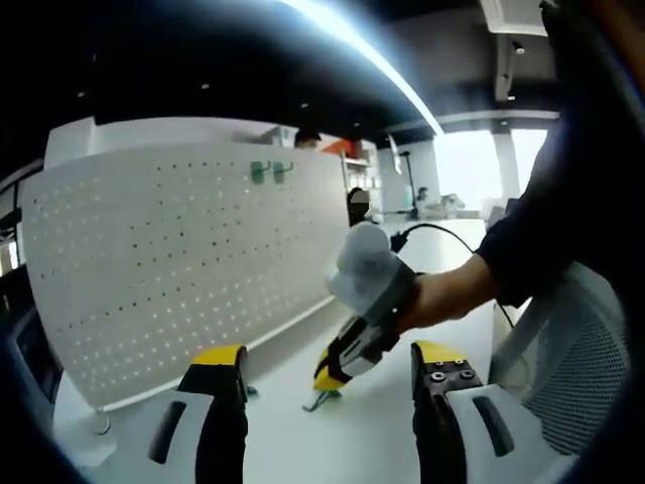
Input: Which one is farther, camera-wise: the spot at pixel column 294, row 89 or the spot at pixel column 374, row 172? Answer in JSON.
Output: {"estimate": "spot at pixel column 374, row 172"}
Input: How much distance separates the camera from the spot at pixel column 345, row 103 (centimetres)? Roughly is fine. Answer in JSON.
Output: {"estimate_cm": 312}
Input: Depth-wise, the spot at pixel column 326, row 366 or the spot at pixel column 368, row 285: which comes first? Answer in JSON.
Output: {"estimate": "spot at pixel column 368, row 285"}
